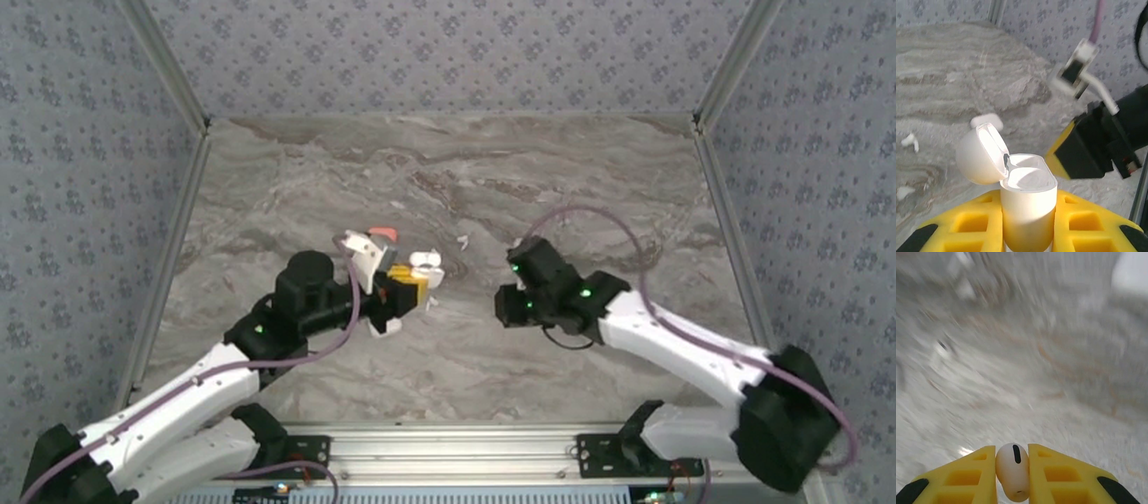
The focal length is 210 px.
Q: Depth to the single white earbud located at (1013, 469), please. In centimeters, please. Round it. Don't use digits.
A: eight centimetres
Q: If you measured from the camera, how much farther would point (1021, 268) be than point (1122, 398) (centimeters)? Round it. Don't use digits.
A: three centimetres
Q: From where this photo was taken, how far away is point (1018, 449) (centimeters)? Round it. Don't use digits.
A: nine centimetres
